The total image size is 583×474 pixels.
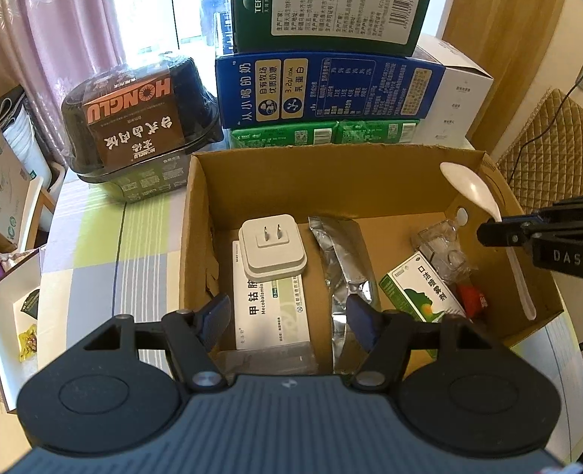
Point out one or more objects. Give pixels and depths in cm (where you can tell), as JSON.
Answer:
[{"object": "white spoon", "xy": [470, 190]}, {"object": "white plug adapter", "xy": [272, 247], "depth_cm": 28.0}, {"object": "crumpled foil pouch", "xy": [344, 261], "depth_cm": 26.9}, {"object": "white medicine carton", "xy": [270, 314], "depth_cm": 26.4}, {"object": "clear blister pack", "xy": [444, 247]}, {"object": "green-and-white carton", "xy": [418, 289], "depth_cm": 27.8}]

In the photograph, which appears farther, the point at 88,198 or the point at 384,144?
the point at 88,198

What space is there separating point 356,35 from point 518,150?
817mm

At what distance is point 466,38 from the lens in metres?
0.423

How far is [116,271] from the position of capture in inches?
11.86

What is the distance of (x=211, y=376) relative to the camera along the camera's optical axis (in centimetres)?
6.1

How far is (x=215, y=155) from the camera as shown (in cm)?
23.3

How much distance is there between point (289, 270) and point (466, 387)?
0.763ft

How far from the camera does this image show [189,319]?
0.097 m

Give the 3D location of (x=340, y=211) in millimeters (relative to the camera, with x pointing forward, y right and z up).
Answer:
(327, 58, 30)

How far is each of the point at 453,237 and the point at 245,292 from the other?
0.877ft

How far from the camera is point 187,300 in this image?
169 millimetres

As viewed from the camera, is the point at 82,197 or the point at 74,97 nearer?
the point at 74,97

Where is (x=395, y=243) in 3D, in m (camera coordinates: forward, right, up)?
(0.334, 0.130, -0.008)

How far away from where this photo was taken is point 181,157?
1.025 feet

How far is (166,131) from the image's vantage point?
0.276 metres

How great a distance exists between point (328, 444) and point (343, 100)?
0.323 m

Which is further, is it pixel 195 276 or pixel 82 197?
pixel 82 197
